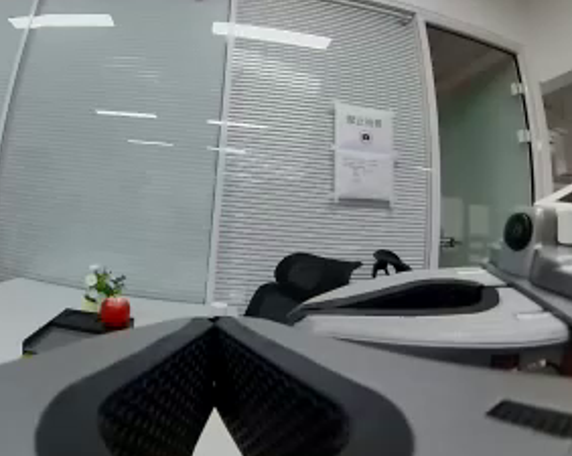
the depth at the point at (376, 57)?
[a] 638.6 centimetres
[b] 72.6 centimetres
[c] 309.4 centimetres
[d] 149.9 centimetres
d
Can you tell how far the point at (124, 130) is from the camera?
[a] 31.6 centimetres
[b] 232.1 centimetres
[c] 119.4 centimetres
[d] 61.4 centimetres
c
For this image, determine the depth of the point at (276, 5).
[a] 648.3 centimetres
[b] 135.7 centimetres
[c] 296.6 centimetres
b
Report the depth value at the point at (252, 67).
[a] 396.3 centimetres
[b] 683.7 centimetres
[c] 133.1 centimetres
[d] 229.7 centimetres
c
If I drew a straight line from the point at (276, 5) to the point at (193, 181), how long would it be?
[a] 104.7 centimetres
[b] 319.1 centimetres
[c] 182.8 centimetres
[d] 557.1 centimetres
a
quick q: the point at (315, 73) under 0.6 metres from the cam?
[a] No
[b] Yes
a
